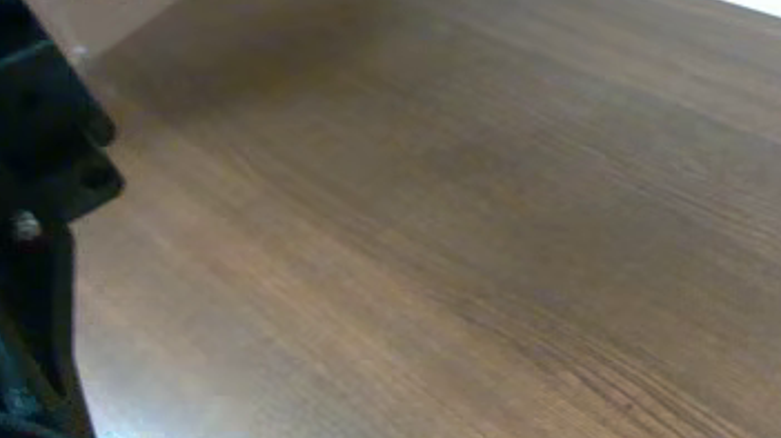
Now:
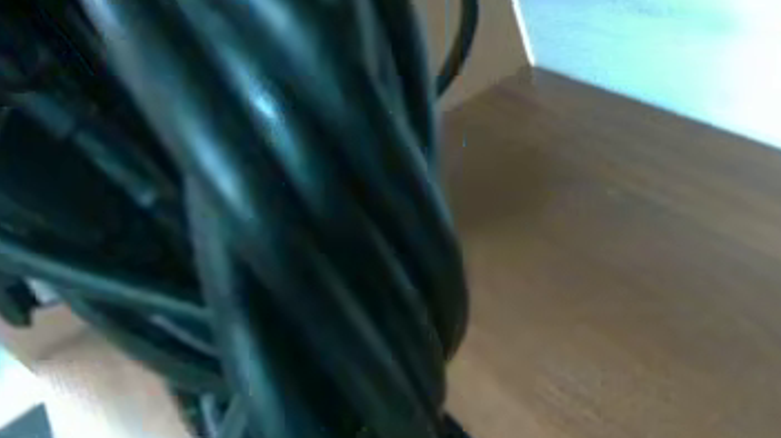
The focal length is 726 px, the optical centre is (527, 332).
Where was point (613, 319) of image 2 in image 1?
[453, 160]
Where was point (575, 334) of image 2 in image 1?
[415, 180]
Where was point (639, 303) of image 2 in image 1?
[479, 141]
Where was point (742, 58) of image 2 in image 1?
out of view
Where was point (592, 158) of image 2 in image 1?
out of view
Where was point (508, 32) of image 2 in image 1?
out of view
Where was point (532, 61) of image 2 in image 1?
out of view
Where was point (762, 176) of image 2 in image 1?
out of view
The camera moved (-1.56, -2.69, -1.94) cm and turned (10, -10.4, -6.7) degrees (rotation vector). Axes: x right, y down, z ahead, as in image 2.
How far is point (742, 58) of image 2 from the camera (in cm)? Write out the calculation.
In image 1: out of view, so can't triangulate
Depth by eye: about 77.9 cm
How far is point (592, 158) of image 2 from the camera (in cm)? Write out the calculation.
In image 1: out of view, so can't triangulate
Depth by eye: about 89.2 cm
